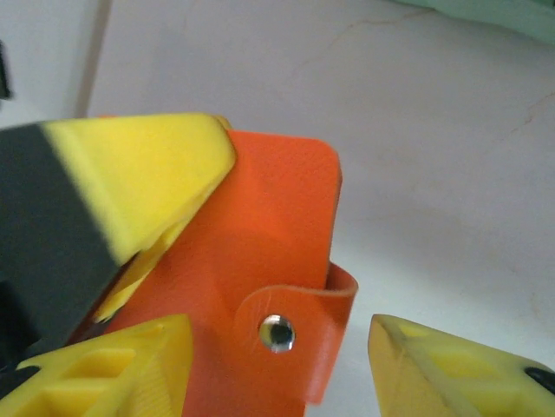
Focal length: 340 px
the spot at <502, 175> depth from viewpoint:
225 mm
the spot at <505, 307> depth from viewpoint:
219 mm
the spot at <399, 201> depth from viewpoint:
261 mm
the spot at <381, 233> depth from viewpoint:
267 mm
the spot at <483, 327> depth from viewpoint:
225 mm
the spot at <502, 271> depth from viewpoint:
221 mm
